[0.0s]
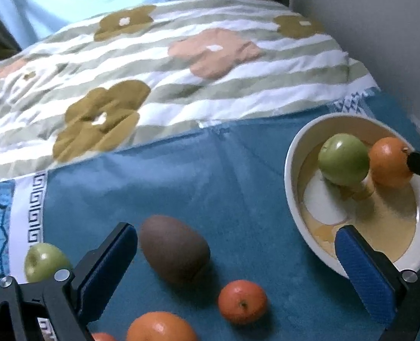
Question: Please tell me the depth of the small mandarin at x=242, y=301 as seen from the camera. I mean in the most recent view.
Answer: Along the camera's viewing axis, the small mandarin at x=242, y=301 is 6.1 inches out.

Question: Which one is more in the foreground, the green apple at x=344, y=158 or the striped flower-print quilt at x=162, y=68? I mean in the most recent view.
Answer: The nearer to the camera, of the green apple at x=344, y=158 and the striped flower-print quilt at x=162, y=68, is the green apple.

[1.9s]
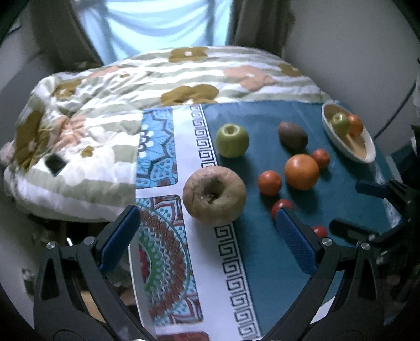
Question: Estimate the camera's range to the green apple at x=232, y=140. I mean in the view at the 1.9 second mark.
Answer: Relative to the camera, the green apple at x=232, y=140 sits at a depth of 8.9 inches.

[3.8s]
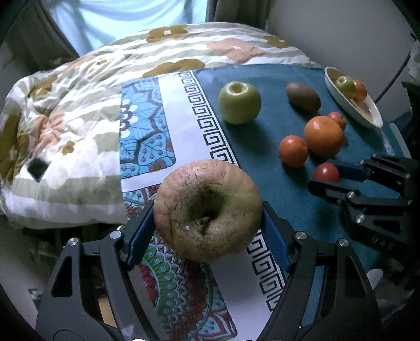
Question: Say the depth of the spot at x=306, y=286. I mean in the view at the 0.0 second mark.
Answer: Measured from the camera, the spot at x=306, y=286 is 7.1 inches away.

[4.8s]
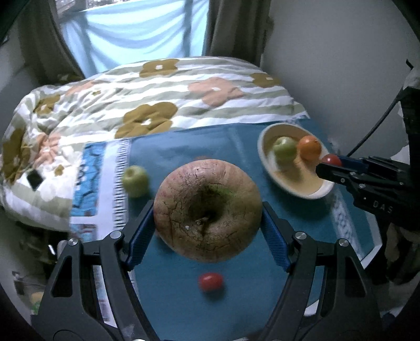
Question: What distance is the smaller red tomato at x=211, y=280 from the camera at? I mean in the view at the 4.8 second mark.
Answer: Along the camera's viewing axis, the smaller red tomato at x=211, y=280 is 6.8 inches out.

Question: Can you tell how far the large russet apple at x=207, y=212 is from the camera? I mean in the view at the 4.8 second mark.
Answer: The distance from the camera to the large russet apple at x=207, y=212 is 3.4 inches.

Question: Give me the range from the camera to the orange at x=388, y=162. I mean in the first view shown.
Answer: The depth of the orange at x=388, y=162 is 7.5 inches.

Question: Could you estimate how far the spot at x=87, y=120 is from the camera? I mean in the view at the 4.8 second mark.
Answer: The distance from the camera to the spot at x=87, y=120 is 24.9 inches.

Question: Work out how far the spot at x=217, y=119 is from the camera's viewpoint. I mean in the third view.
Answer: Seen from the camera, the spot at x=217, y=119 lies at a depth of 8.0 inches.

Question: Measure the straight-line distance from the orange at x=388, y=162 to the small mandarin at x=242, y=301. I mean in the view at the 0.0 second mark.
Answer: A straight line from the orange at x=388, y=162 to the small mandarin at x=242, y=301 would be 7.6 inches long.

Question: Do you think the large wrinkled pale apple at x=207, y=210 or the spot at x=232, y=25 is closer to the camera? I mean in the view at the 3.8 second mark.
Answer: Comparing how far the large wrinkled pale apple at x=207, y=210 and the spot at x=232, y=25 are from the camera, the nearer is the large wrinkled pale apple at x=207, y=210.

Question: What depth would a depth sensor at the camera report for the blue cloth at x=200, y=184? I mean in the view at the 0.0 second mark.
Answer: The distance between the camera and the blue cloth at x=200, y=184 comes out to 9.4 inches.

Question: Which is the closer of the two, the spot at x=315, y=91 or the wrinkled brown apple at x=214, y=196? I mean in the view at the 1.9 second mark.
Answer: For the spot at x=315, y=91 versus the wrinkled brown apple at x=214, y=196, closer to the camera is the wrinkled brown apple at x=214, y=196.

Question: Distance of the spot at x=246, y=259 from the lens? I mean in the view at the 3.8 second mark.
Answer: The distance between the camera and the spot at x=246, y=259 comes out to 5.0 inches.

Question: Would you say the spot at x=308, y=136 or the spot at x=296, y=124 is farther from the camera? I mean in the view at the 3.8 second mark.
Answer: Of the pair the spot at x=308, y=136 and the spot at x=296, y=124, the one farther out is the spot at x=296, y=124.

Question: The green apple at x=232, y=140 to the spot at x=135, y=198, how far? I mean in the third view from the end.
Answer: From the green apple at x=232, y=140 to the spot at x=135, y=198 it is 6.4 inches.

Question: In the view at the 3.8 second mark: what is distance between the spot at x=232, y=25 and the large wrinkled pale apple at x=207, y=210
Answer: The spot at x=232, y=25 and the large wrinkled pale apple at x=207, y=210 are 48.4 inches apart.

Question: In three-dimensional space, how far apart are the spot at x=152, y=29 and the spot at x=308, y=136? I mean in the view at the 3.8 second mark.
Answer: The actual distance between the spot at x=152, y=29 and the spot at x=308, y=136 is close to 46.2 inches.

